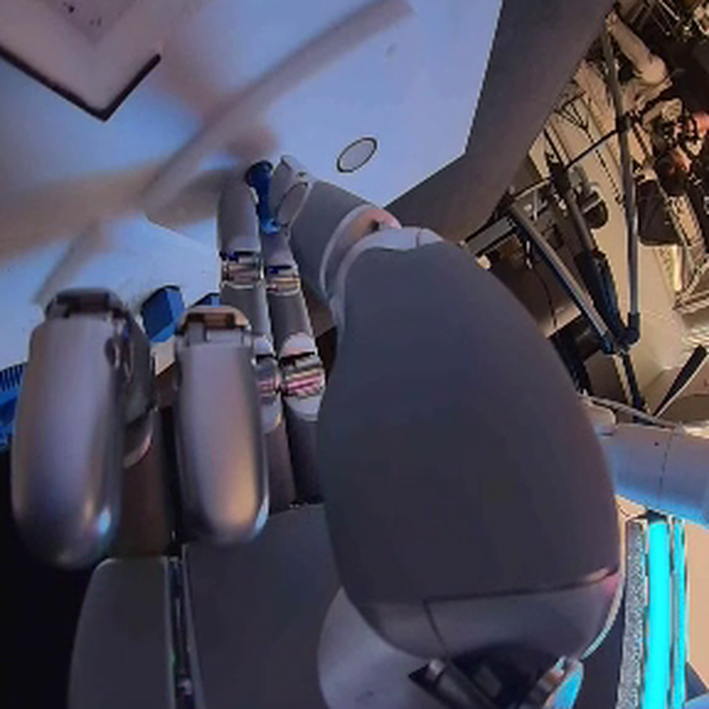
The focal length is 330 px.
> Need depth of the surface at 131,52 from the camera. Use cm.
The depth is 4.6 cm.
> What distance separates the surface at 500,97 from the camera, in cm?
18.7 cm from the camera.
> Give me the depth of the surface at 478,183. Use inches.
The camera is 13.4 in from the surface at 478,183.
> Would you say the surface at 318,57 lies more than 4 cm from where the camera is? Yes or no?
yes
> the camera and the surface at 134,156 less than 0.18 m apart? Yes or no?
yes
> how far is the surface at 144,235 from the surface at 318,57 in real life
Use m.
approx 0.090 m
